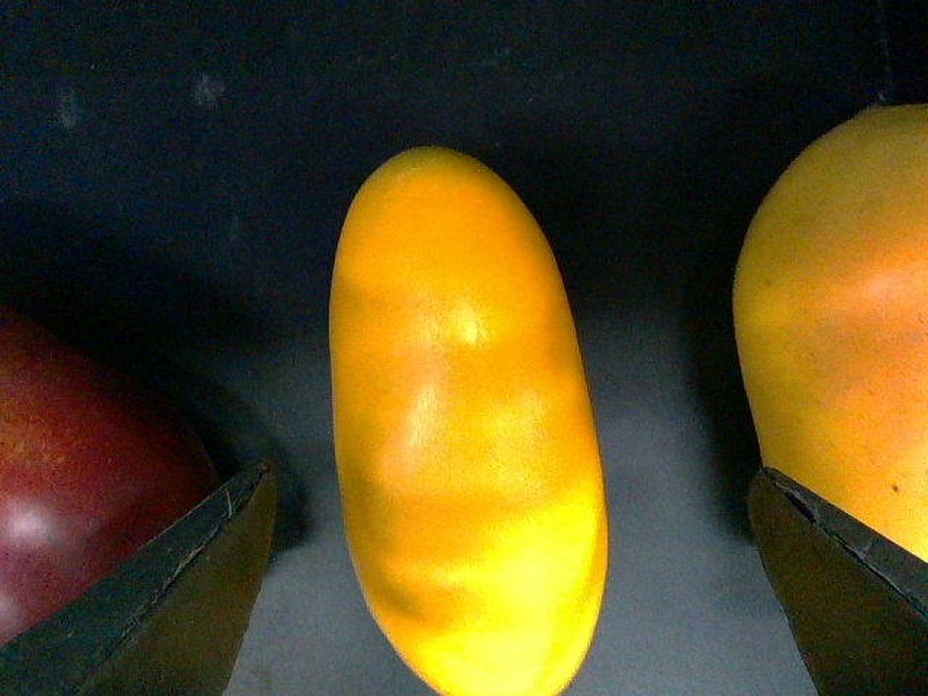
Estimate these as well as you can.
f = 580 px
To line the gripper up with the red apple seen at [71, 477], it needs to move 8 cm to the left.
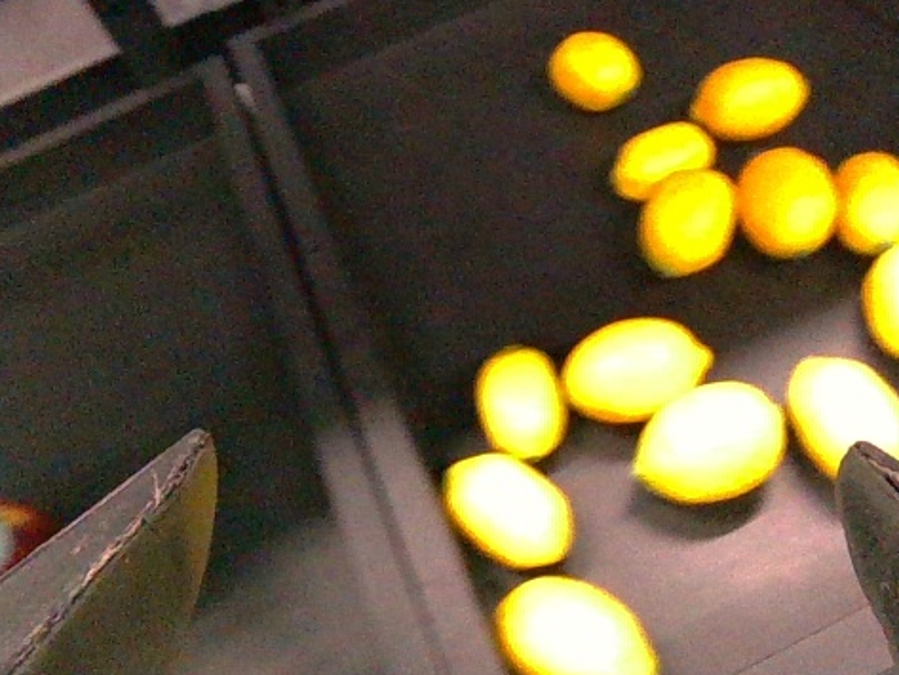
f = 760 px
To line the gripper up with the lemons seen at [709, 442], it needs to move 13 cm to the right.
